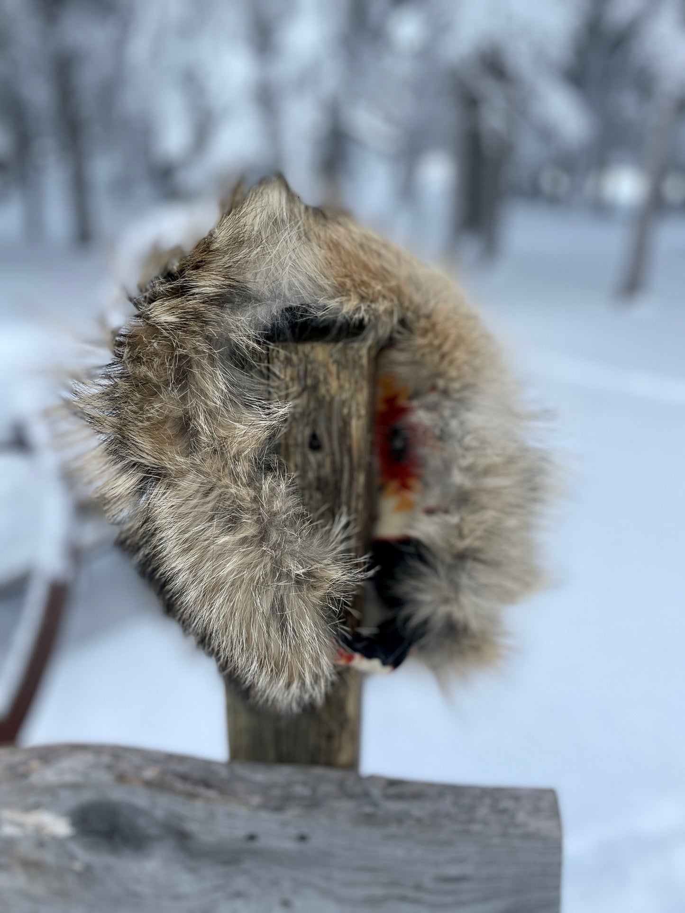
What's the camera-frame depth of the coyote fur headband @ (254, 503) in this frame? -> about 51.1 cm
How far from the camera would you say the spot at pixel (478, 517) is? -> about 59.7 cm
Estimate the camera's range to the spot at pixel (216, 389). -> about 50.2 cm
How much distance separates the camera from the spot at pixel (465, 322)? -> about 59.7 cm
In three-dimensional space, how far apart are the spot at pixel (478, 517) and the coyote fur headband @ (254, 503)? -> about 15.2 cm
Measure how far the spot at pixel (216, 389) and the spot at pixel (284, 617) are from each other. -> about 12.1 cm
